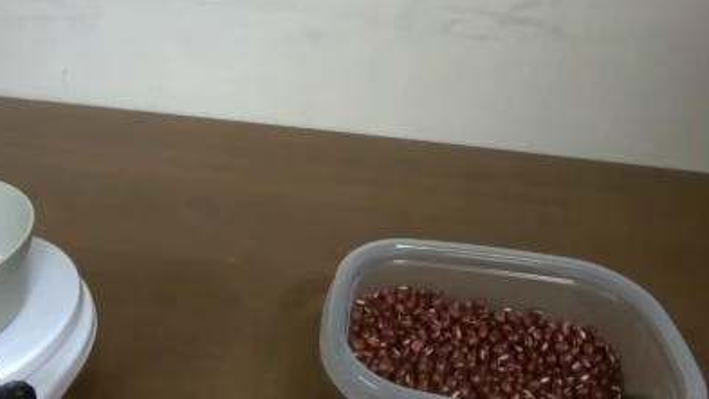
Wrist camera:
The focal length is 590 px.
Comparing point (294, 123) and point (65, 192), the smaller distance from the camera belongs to point (65, 192).
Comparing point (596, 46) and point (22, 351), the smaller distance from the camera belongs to point (22, 351).
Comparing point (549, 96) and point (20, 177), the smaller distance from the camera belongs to point (20, 177).
